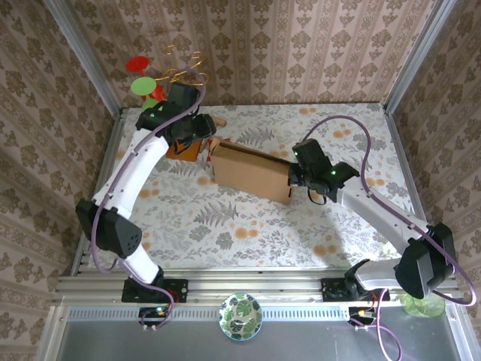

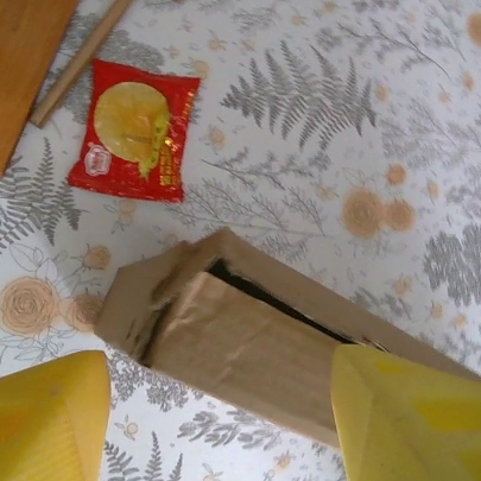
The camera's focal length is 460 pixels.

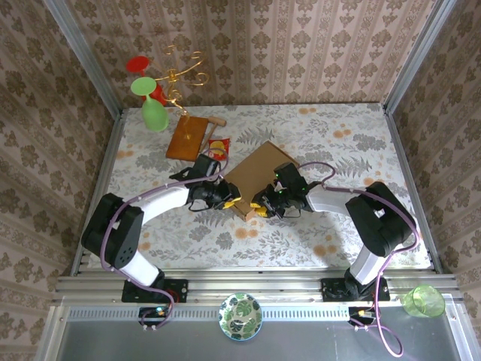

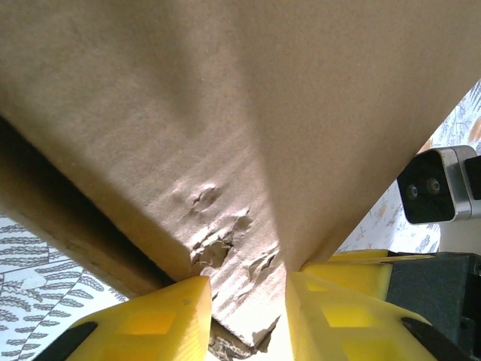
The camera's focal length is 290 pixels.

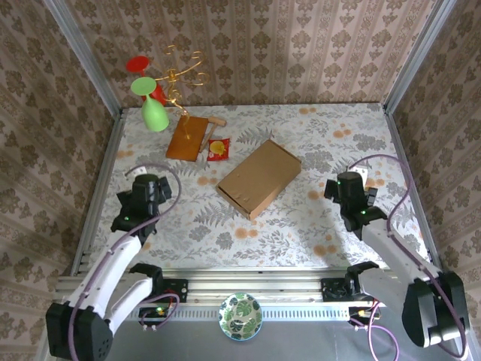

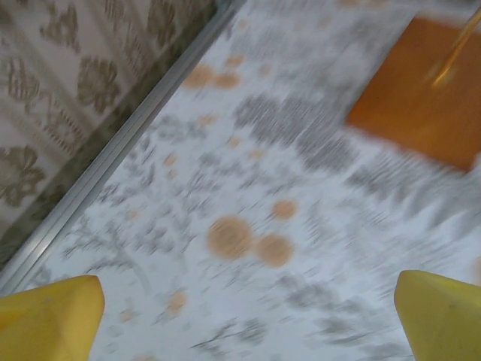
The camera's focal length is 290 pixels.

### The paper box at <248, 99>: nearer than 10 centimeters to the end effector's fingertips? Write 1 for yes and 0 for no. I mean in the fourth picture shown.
1

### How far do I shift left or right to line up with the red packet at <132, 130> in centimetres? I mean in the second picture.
6.3 to the left

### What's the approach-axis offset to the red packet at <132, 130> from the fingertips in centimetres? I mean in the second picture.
26.4

